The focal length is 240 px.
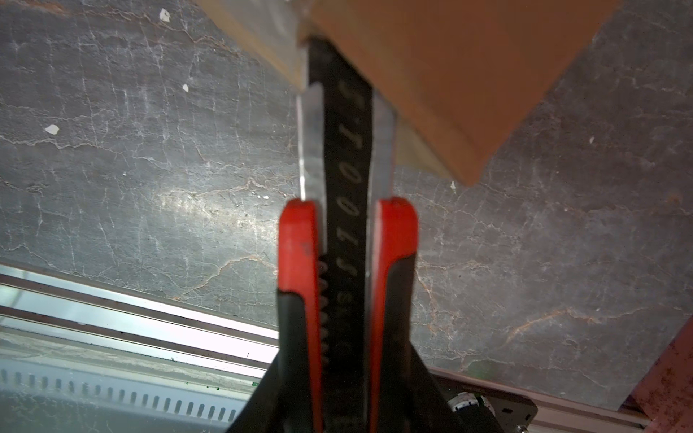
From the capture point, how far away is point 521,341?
0.289 m

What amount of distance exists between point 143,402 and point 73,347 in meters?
0.083

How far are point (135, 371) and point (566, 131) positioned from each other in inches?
18.29

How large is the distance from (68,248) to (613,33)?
49.0 centimetres

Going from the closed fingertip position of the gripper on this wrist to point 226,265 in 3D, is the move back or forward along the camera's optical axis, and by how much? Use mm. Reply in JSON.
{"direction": "forward", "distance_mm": 129}

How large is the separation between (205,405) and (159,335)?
92 millimetres

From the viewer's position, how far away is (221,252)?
0.720 ft

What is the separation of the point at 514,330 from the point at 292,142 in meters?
0.314

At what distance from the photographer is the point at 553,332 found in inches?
11.47

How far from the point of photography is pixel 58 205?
194mm

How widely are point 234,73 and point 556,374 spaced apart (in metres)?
0.475

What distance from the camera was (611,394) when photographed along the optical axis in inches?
13.15

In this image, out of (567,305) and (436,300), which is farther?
(567,305)

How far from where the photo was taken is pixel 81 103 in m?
0.178

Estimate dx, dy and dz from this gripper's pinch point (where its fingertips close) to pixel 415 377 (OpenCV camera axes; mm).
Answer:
(20, -10, -32)

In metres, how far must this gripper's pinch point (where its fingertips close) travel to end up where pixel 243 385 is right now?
0.230

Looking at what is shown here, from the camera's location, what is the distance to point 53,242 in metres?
0.202

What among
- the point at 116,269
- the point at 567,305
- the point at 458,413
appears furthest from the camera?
the point at 567,305

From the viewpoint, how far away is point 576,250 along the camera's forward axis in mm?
263

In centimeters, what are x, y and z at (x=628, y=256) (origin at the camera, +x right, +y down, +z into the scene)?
(32.1, 4.9, 27.3)

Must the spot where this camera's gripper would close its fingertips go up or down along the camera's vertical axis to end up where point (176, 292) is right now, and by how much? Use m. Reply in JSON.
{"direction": "down", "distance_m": 0.021}

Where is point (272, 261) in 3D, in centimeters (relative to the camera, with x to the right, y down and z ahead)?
(-6.5, 4.5, 22.7)

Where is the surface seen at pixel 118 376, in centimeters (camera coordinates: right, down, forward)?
(-21.9, 15.3, 23.9)

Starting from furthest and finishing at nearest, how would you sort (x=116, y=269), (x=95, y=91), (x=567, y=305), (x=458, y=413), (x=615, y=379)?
(x=615, y=379) → (x=567, y=305) → (x=458, y=413) → (x=116, y=269) → (x=95, y=91)

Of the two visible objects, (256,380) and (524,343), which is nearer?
(256,380)

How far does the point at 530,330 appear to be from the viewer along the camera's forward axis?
11.28 inches

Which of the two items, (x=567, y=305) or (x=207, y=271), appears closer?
(x=207, y=271)
